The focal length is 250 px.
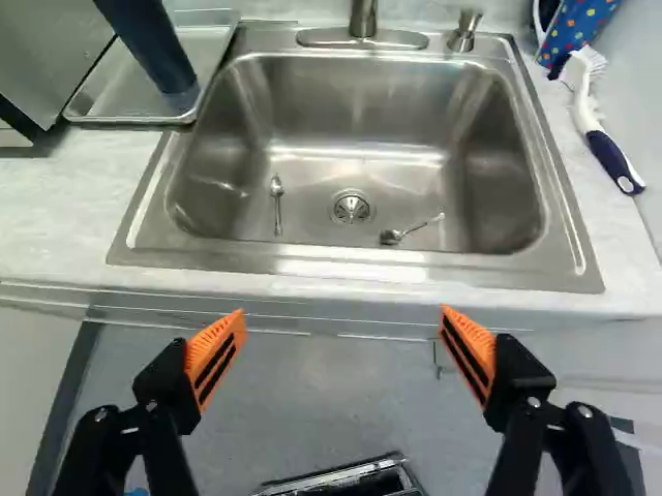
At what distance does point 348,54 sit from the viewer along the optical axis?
48.1 centimetres

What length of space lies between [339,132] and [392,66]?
18.1 cm

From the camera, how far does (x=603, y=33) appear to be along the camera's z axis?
0.391m

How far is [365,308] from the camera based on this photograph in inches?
12.76

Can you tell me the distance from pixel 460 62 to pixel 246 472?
3.919 feet

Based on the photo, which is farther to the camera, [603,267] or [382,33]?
[382,33]

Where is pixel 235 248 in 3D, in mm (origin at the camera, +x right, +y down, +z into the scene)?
(-139, -12, 326)

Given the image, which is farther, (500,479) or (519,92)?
(519,92)

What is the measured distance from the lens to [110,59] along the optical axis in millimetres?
433

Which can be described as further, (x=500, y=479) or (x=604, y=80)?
(x=604, y=80)

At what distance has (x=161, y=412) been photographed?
10.0 centimetres

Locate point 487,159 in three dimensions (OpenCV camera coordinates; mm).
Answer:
(280, -187, 468)

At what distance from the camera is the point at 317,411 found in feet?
2.637

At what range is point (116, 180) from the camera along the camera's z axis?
14.59 inches

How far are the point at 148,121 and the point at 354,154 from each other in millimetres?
423

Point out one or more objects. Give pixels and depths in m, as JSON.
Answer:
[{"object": "faucet", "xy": [362, 21], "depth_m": 0.460}, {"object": "counter", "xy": [62, 217], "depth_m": 0.350}, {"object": "pale-bristled brush", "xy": [610, 155], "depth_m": 0.344}, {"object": "sink", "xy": [352, 93], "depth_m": 0.543}, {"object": "tray", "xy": [125, 117], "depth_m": 0.399}, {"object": "cup", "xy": [156, 53], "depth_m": 0.371}]

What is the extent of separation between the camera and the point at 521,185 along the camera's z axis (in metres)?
0.373

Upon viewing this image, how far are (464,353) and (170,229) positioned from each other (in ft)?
1.233
